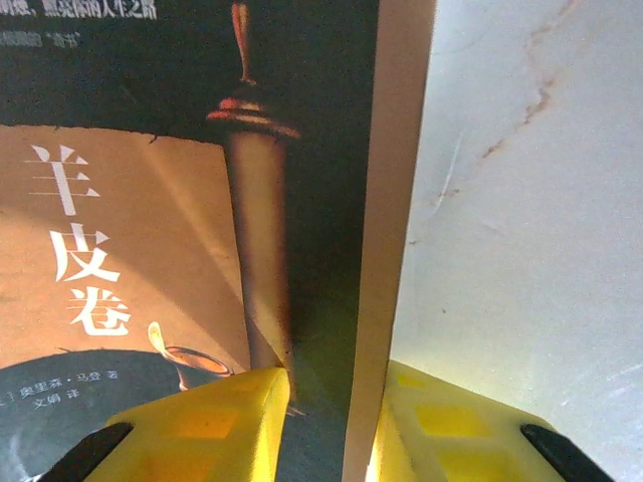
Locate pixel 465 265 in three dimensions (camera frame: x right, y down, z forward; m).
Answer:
(0.026, 0.004, 0.071)

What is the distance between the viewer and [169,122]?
67mm

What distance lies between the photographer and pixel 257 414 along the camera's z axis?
67 mm

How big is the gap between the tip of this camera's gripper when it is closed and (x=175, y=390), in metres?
0.04

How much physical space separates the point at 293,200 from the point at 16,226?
0.07m

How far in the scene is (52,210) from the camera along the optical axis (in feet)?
0.28

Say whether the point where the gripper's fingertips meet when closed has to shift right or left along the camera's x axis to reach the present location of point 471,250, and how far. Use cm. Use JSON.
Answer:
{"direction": "right", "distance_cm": 2.5}

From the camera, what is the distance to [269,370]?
0.277 ft

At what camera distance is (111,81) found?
67 millimetres

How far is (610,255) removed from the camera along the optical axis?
0.06 metres

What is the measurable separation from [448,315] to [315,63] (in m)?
0.05

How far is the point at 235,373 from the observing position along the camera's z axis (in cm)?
9.5

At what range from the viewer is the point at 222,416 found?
2.69 inches

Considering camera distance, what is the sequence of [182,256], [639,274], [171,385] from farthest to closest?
[171,385] → [182,256] → [639,274]

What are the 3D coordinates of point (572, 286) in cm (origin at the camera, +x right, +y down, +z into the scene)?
(4.2, 0.8, 6.5)

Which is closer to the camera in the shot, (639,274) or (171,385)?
(639,274)

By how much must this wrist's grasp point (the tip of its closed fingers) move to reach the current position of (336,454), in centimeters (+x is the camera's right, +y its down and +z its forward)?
(0.3, 1.8, 0.1)

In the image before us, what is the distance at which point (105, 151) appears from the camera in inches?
2.91

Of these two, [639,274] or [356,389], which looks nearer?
[639,274]

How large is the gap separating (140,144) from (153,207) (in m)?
0.01

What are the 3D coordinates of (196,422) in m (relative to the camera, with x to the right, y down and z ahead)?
(-0.021, 0.031, 0.067)

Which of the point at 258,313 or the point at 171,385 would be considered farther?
the point at 171,385

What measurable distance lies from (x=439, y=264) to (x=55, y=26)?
7.7 cm

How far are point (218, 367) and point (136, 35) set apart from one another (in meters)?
0.07

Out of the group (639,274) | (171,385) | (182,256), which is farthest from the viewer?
(171,385)
